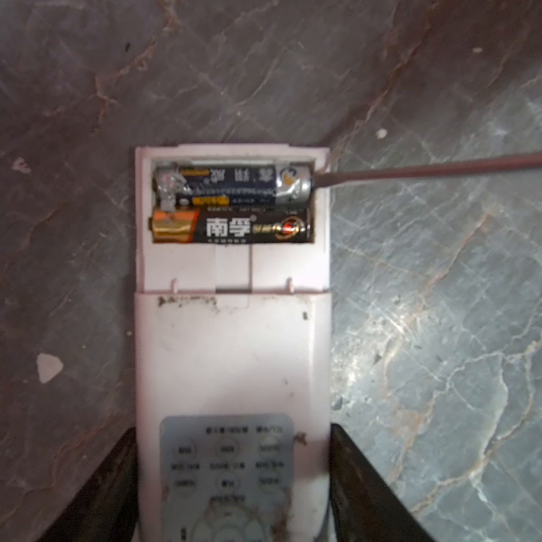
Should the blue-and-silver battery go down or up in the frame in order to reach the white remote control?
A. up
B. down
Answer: B
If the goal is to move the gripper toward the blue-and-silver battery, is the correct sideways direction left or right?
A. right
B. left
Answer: B
